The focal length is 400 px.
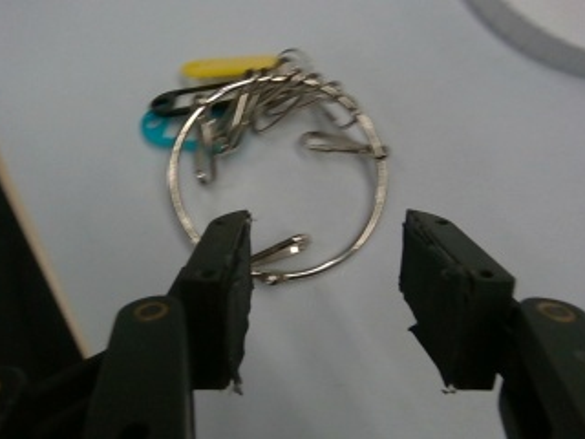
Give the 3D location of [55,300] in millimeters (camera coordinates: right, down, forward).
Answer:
(-107, 37, 179)

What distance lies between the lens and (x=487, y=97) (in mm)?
189

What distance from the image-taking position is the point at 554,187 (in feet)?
0.586

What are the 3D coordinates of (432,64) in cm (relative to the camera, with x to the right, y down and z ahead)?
(6.9, -7.6, 19.4)

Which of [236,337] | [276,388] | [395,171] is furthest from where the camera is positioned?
[395,171]

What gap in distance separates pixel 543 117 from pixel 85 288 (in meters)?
0.222

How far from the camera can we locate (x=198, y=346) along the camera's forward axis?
7.5cm

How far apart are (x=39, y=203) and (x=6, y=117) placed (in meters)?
0.048

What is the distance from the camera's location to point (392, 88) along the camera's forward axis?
19.0cm

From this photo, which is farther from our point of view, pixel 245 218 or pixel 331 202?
pixel 331 202

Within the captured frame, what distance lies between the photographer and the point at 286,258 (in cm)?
17.0

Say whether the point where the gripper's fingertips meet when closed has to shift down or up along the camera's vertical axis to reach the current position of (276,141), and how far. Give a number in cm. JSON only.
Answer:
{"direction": "up", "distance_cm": 4.4}

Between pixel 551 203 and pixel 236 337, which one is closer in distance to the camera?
pixel 236 337

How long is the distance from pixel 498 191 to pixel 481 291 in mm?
124

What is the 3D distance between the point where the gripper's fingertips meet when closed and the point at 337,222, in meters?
0.063

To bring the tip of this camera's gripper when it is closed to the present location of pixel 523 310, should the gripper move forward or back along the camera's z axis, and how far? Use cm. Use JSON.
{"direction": "back", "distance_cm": 4.3}

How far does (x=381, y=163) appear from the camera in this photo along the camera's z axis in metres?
0.180

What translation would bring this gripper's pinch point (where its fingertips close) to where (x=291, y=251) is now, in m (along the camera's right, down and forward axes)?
(-0.009, 0.005, 0.057)

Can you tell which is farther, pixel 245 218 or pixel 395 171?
pixel 395 171

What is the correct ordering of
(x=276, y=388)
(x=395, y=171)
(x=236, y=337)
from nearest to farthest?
(x=236, y=337) < (x=276, y=388) < (x=395, y=171)

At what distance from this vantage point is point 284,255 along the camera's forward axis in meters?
0.169

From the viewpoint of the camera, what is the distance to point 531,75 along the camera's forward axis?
0.192 meters

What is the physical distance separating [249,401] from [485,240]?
120 millimetres

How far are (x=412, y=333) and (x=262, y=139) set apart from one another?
107 millimetres

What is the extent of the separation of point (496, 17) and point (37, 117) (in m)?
0.227

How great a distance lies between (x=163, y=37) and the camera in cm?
19.7

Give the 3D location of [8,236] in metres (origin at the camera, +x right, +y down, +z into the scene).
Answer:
(-0.136, 0.008, 0.188)
